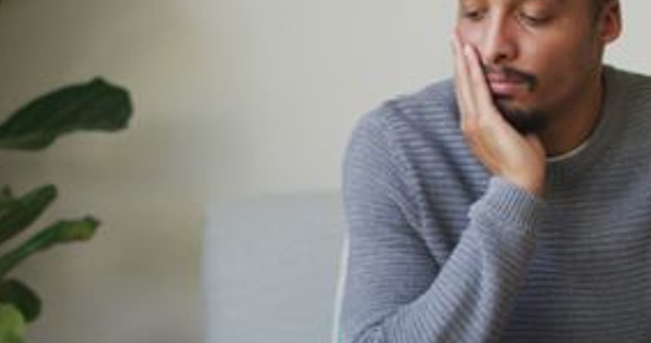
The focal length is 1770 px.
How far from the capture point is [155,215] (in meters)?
2.83

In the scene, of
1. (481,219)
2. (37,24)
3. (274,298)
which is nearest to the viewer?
(481,219)

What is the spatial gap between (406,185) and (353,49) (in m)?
0.99

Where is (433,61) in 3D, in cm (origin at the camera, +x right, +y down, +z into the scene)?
(17, -18, 284)

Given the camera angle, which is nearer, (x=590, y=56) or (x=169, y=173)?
(x=590, y=56)

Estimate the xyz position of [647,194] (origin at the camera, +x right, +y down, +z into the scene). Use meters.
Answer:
(0.35, 0.02, 1.91)

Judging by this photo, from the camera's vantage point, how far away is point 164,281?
9.31 feet

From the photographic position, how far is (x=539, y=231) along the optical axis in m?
1.79

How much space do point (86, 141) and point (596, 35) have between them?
44.3 inches

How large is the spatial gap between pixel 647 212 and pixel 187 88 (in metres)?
1.09

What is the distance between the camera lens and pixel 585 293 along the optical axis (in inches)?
73.8

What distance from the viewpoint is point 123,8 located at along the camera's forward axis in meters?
2.81

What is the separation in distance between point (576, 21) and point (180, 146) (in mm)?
1063

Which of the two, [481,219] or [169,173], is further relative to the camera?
[169,173]

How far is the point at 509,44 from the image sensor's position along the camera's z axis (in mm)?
1873

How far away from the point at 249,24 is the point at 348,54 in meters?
0.16

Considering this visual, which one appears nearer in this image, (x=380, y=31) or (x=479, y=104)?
(x=479, y=104)

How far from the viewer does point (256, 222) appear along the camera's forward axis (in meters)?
2.43

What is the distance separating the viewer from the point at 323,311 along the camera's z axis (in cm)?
235

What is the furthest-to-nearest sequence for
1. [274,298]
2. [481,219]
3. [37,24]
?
[37,24] → [274,298] → [481,219]

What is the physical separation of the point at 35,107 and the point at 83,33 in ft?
0.90

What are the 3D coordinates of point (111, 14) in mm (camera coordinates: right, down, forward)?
(-338, -247, 2814)

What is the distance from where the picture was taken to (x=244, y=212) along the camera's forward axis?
244 centimetres
